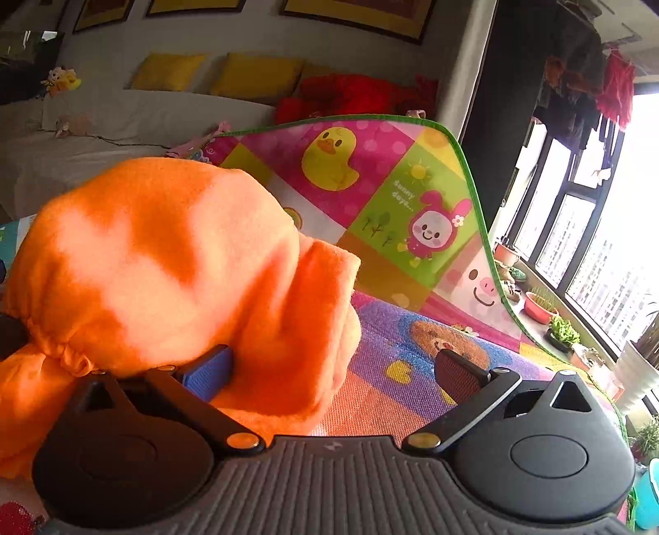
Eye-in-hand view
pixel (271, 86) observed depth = 43.4 in
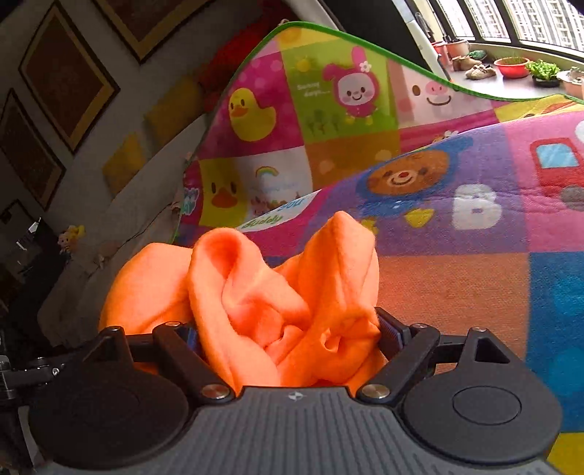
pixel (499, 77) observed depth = 55.7 in
